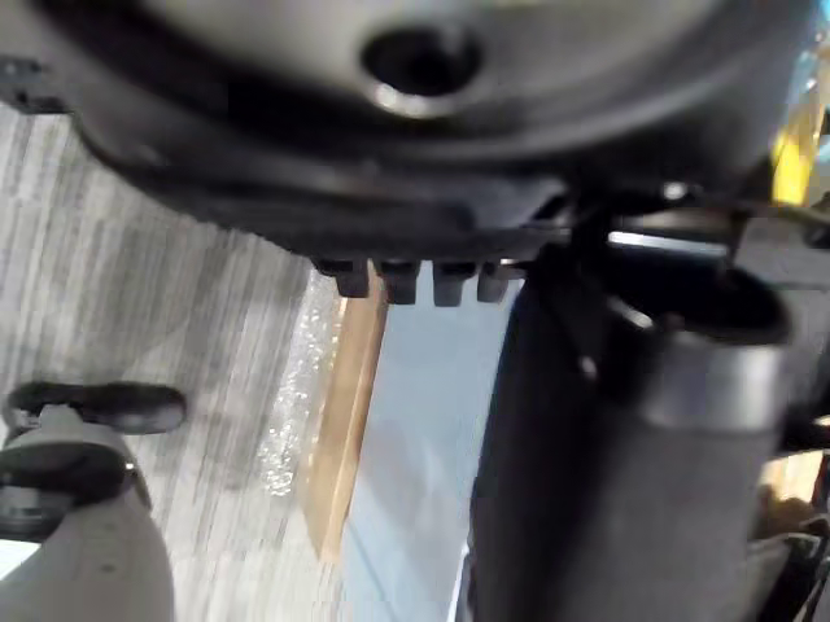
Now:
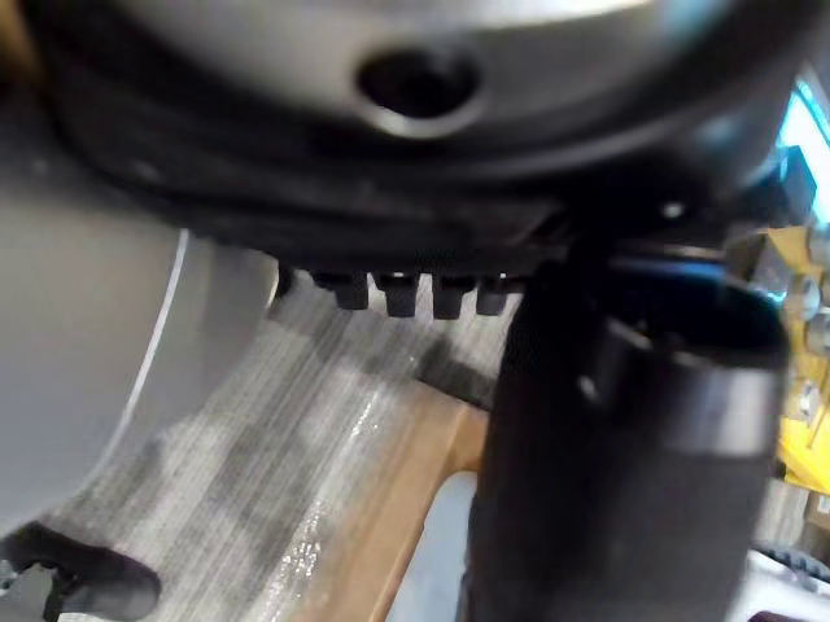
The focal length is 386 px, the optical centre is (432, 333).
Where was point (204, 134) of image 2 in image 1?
moved
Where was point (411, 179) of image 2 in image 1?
moved
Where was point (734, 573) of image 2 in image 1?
on the gripper
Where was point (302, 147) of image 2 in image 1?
moved
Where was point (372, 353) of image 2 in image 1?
hidden
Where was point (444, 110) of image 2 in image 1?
moved
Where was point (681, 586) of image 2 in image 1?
moved
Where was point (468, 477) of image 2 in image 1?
hidden
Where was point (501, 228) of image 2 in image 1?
on the gripper
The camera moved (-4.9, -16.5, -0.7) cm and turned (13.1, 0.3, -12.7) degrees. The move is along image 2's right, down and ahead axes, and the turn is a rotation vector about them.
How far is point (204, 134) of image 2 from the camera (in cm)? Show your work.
In image 1: it moved, so can't triangulate
Depth ≈ 4.6 cm
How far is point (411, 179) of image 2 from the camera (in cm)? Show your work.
In image 1: it moved, so can't triangulate
Depth ≈ 5.0 cm
